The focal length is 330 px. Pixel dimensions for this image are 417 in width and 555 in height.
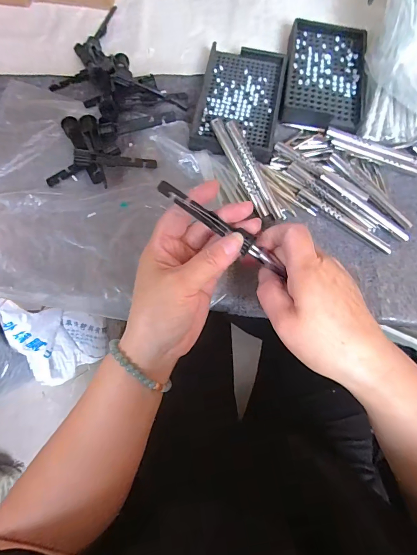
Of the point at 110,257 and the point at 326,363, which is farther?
the point at 110,257

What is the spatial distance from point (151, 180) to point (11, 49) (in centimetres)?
24.7

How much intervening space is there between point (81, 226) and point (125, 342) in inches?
6.10

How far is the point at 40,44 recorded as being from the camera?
0.398 meters

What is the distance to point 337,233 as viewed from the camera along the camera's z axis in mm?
342

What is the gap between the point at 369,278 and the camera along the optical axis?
1.087 feet

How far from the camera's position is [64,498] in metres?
0.241

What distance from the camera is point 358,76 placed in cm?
38.1

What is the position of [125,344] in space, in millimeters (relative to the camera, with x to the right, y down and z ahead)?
(-61, 49, 240)

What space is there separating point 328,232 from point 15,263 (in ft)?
1.039

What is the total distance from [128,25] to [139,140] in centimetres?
18.1

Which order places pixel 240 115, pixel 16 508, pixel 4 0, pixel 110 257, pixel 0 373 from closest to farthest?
pixel 16 508 < pixel 110 257 < pixel 240 115 < pixel 4 0 < pixel 0 373

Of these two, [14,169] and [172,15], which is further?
[172,15]

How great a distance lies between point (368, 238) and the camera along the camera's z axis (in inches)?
13.28

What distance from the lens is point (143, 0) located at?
1.409 ft

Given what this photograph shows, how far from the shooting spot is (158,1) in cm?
43.1

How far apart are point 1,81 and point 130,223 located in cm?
23.9

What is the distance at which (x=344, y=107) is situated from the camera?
0.370 meters

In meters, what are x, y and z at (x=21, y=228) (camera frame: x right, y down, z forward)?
(-0.189, -0.050, 0.331)

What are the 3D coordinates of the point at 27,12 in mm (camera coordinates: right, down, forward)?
(-230, -337, 415)

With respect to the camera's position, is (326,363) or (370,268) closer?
(326,363)

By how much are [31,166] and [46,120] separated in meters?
0.057

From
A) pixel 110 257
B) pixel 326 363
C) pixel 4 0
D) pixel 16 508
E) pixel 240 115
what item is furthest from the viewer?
pixel 4 0
